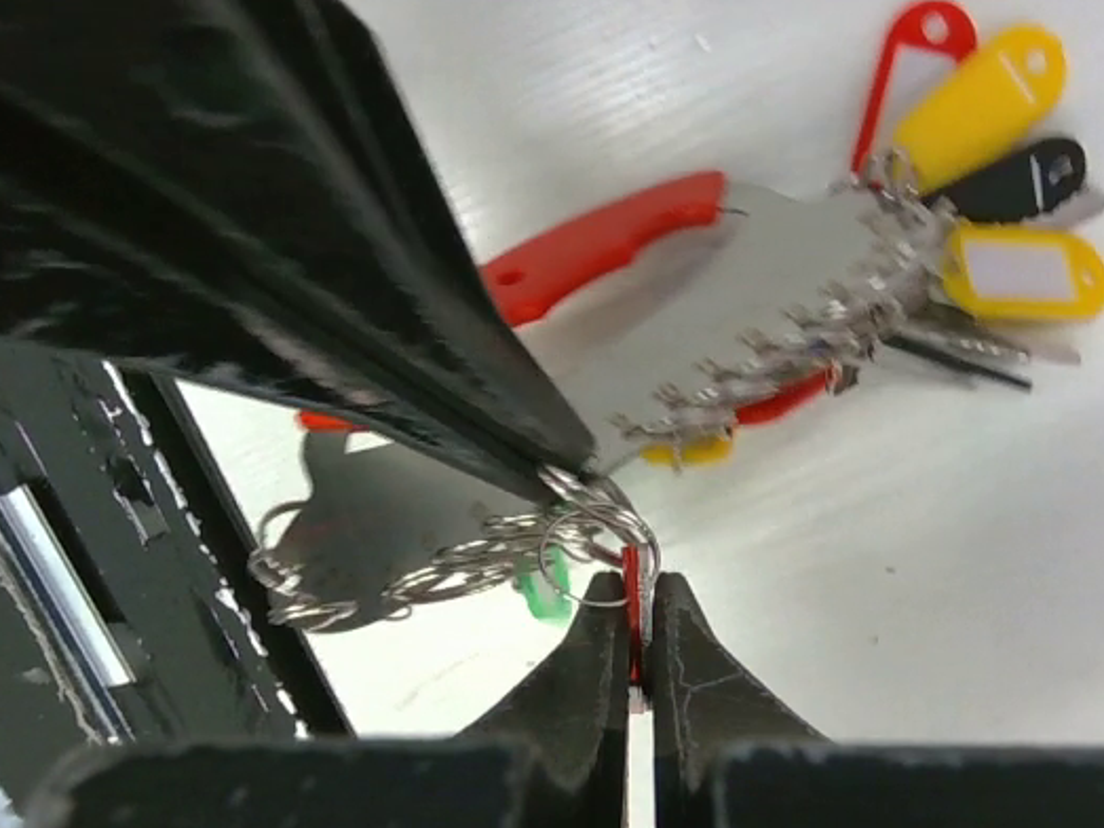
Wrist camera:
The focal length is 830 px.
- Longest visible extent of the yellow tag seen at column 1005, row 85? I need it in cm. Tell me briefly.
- Maybe 4.3 centimetres.
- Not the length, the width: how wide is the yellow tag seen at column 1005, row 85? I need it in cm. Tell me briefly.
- 2.2 centimetres wide.
